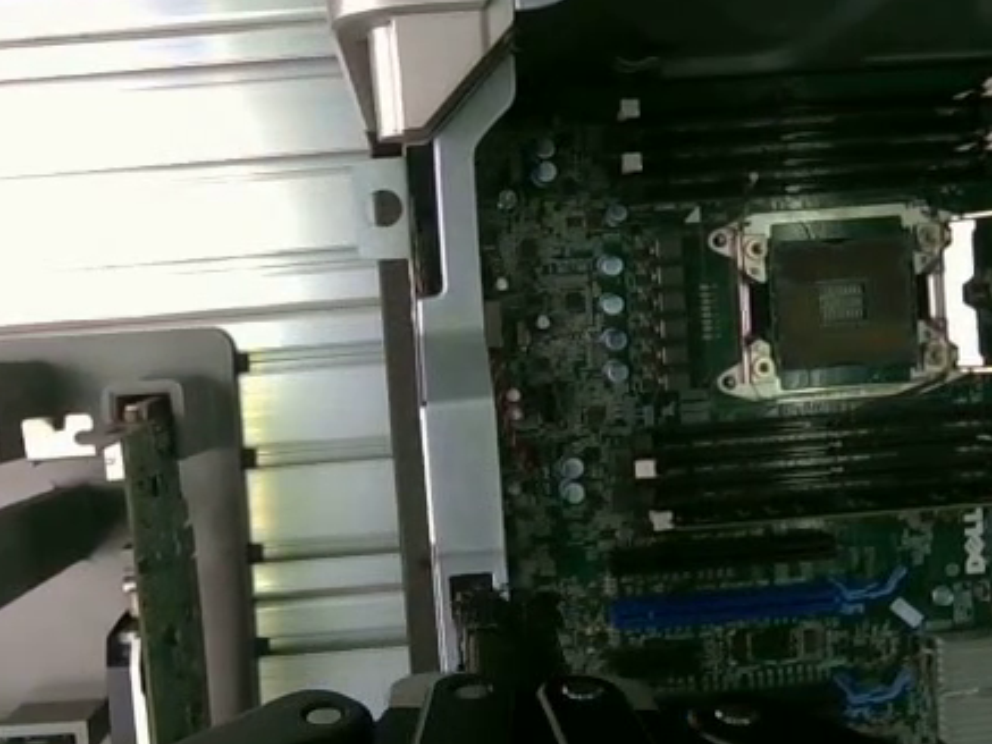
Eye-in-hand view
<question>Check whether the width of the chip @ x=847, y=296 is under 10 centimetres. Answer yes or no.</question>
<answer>yes</answer>
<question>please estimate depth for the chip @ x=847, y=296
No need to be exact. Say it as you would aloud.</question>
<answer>thirty-five centimetres</answer>
